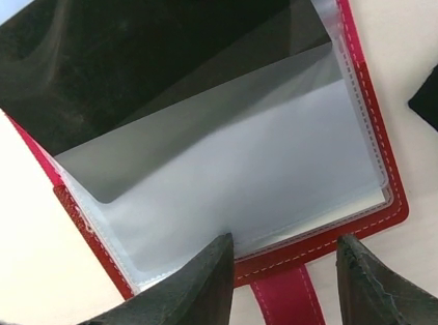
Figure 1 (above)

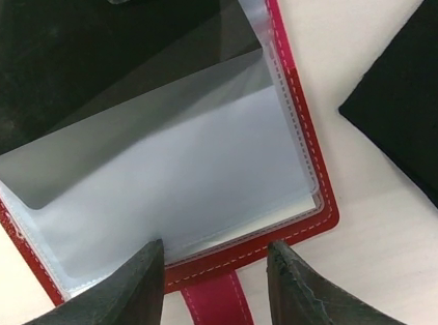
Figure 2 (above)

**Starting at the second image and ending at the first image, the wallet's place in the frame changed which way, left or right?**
Right

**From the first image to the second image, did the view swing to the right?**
Yes

